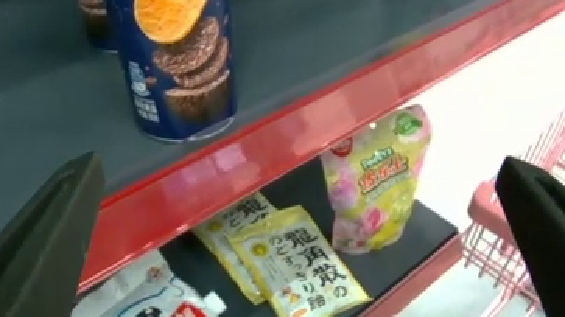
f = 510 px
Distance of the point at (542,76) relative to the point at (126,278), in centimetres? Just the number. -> 199.2
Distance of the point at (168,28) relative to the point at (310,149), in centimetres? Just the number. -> 13.5
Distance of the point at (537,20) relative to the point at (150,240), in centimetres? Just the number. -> 43.6
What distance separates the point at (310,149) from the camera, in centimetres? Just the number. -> 35.9
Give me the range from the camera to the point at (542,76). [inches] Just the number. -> 83.6
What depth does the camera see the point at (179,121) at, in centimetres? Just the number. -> 30.1
